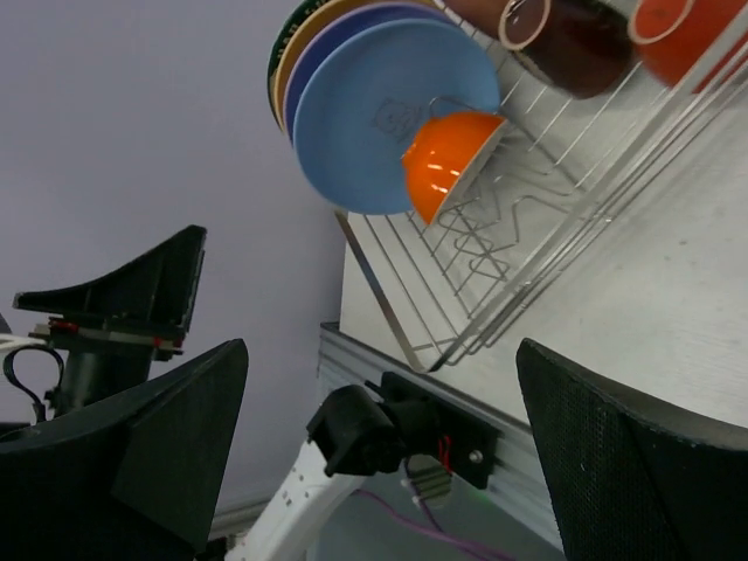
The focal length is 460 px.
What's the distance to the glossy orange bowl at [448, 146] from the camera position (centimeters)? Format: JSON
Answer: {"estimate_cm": 37.8}
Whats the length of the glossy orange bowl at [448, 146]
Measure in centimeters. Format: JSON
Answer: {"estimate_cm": 9.2}
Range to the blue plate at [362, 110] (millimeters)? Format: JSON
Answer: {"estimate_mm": 427}
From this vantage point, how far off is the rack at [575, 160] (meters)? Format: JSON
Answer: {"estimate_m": 0.400}
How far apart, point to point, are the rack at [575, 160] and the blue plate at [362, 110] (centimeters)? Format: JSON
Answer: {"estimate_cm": 19.7}
